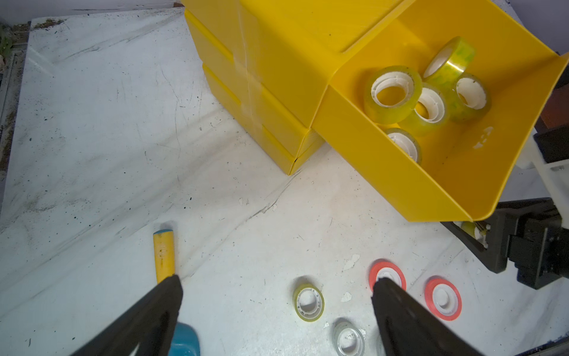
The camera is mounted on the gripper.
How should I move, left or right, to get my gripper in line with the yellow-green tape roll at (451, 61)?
Right.
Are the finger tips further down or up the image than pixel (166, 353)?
Up.
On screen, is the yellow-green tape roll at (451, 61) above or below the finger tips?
Above.
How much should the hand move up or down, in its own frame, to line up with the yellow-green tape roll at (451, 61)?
Up by 3.7 in.
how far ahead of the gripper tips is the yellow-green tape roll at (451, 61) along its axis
Approx. 6.0 in.
